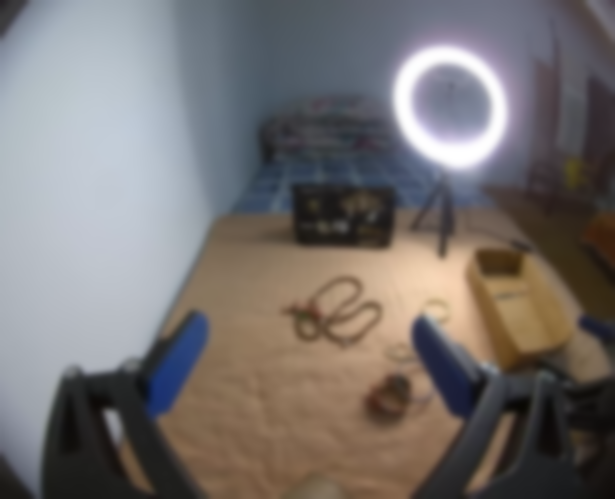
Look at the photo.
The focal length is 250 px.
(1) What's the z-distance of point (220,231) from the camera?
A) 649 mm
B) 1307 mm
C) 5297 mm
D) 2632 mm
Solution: A) 649 mm
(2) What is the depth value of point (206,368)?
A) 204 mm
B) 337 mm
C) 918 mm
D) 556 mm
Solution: B) 337 mm
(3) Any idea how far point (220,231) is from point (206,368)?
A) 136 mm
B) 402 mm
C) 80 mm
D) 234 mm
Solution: B) 402 mm
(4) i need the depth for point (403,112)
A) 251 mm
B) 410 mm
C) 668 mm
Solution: B) 410 mm
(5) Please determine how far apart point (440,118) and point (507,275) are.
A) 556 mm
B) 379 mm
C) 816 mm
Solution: B) 379 mm
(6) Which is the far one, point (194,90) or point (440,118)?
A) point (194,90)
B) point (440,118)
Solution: A) point (194,90)
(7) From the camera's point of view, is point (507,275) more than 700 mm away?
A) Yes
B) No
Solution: B) No
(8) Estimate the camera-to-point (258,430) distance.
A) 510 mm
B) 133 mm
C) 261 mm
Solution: C) 261 mm
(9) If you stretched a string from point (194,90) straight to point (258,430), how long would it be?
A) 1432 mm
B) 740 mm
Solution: B) 740 mm
